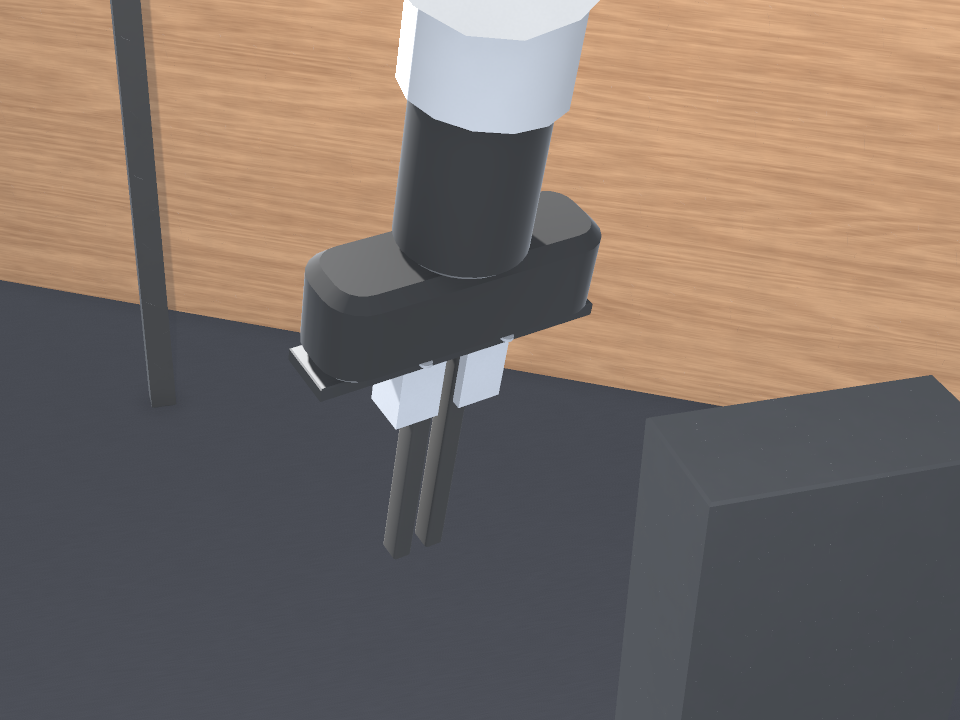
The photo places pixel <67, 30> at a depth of 314 centimetres.
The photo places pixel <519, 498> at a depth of 285 centimetres.
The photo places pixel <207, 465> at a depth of 292 centimetres.
